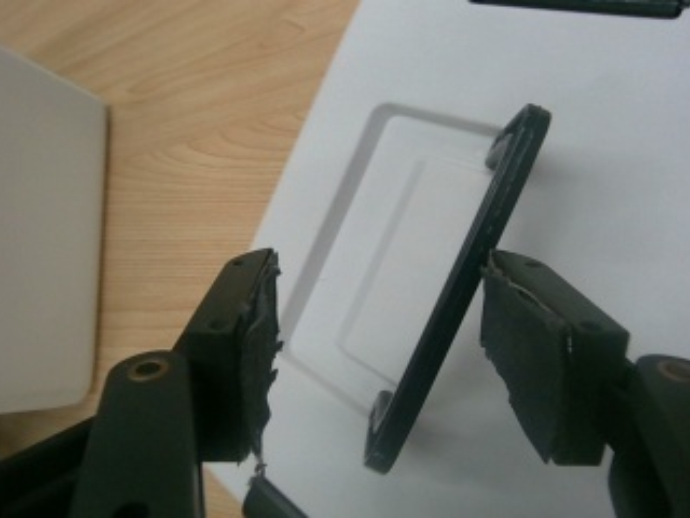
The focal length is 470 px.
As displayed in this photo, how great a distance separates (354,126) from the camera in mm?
192

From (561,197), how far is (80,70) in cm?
38.7

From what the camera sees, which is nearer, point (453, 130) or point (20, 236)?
point (453, 130)

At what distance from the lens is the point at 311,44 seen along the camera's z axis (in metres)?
0.251

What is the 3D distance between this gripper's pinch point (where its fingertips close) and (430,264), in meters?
0.061

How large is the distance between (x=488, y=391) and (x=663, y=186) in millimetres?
80

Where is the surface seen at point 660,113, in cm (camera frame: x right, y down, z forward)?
(9.4, -4.3, 13.9)

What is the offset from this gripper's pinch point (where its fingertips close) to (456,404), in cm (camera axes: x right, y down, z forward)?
(2.9, 4.1, 4.0)

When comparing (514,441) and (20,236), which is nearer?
(514,441)

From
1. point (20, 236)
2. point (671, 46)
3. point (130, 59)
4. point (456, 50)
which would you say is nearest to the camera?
point (671, 46)

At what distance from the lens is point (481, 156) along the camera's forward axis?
16.7 cm

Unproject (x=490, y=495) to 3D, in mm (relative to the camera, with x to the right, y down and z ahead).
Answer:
(44, 72, 142)

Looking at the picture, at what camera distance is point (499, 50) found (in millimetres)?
166

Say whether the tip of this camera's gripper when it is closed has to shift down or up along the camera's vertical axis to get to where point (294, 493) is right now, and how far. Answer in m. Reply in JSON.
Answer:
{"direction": "down", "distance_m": 0.082}

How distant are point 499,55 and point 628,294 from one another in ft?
0.302

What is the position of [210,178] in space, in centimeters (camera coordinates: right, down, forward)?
(-7.9, -4.7, 27.4)

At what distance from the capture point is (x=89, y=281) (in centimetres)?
29.9

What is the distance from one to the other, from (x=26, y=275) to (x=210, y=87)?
0.154 metres

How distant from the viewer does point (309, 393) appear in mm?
181

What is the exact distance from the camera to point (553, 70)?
0.156 metres

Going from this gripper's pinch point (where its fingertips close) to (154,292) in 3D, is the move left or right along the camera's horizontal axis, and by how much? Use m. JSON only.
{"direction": "left", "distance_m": 0.123}

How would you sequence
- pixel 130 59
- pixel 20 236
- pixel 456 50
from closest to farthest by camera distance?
pixel 456 50 < pixel 20 236 < pixel 130 59

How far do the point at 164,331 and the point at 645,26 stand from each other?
261 millimetres

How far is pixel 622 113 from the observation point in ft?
0.472

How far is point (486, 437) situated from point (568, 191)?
8.1cm

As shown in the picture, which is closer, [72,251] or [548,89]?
[548,89]

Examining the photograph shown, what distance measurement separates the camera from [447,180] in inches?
6.78
